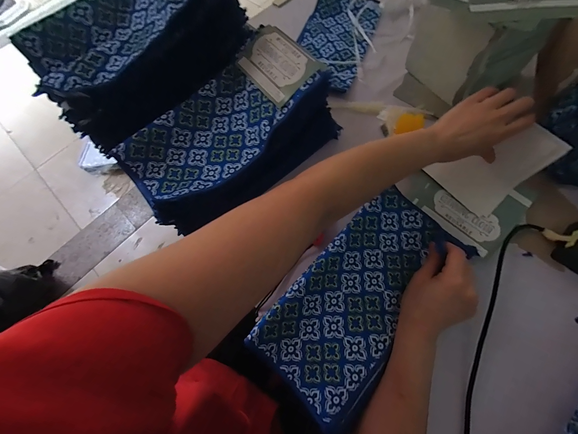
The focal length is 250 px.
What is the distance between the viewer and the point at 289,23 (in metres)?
0.635

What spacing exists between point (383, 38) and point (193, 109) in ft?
1.494

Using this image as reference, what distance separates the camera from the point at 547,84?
0.442 metres

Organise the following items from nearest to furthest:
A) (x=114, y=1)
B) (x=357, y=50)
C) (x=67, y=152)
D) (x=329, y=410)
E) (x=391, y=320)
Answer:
(x=329, y=410) < (x=391, y=320) < (x=114, y=1) < (x=357, y=50) < (x=67, y=152)

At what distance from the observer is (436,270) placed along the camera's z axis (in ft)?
1.007

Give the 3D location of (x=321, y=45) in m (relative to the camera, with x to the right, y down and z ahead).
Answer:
(0.072, -0.376, 0.546)

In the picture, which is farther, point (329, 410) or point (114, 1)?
point (114, 1)

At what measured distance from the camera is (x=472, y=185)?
1.275 feet

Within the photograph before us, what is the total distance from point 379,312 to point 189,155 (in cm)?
34.7

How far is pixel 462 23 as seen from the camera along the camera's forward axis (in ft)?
1.091

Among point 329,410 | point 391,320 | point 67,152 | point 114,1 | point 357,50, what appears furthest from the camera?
point 67,152

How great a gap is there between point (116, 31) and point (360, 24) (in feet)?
1.574

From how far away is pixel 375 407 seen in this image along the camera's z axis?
11.21 inches

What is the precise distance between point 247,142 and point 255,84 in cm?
8.2

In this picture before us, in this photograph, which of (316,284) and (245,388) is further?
(245,388)

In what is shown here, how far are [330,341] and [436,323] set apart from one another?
127mm

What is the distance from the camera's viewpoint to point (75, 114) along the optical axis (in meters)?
0.342

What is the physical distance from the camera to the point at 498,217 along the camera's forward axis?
37.8 centimetres

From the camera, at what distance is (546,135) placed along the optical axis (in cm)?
33.6

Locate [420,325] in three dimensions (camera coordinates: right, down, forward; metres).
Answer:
(0.152, 0.125, 0.288)

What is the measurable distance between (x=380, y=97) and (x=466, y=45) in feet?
0.517

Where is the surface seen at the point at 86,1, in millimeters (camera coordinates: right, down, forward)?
(-290, -309, 357)
